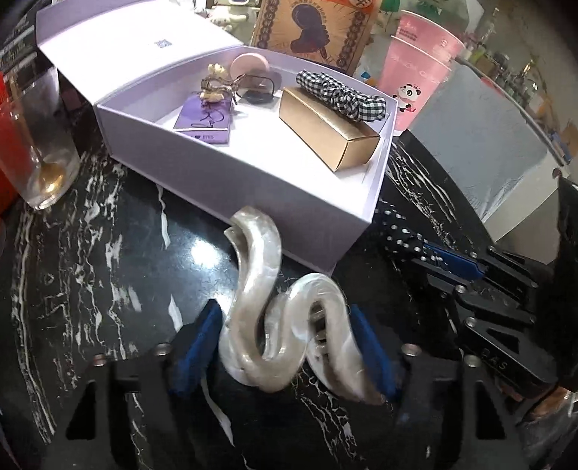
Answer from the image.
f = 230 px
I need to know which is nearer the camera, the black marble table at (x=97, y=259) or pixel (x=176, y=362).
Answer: pixel (x=176, y=362)
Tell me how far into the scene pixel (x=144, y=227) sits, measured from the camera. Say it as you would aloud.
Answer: thirteen centimetres
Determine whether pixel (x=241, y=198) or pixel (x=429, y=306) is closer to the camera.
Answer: pixel (x=241, y=198)
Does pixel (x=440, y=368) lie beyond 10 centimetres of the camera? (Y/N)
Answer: N
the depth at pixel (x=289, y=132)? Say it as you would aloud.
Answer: twenty-one centimetres
